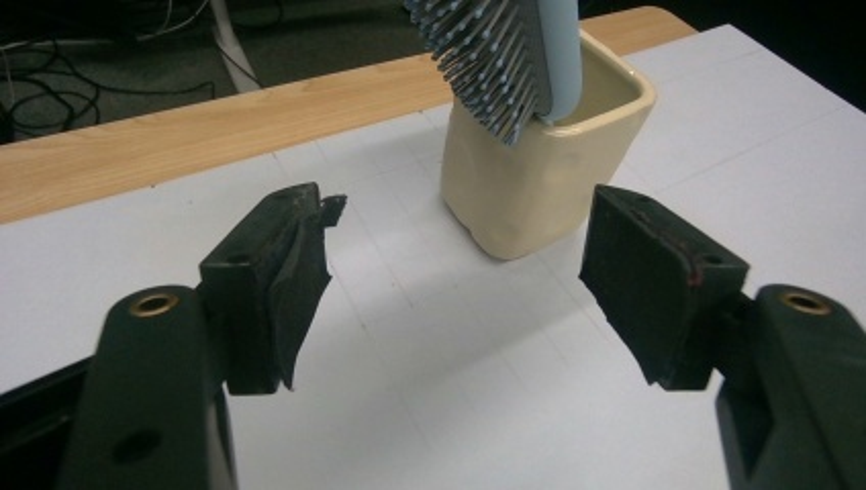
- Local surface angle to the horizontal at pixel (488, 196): 90°
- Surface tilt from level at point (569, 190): 90°
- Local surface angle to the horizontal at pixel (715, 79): 0°
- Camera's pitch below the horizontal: 54°
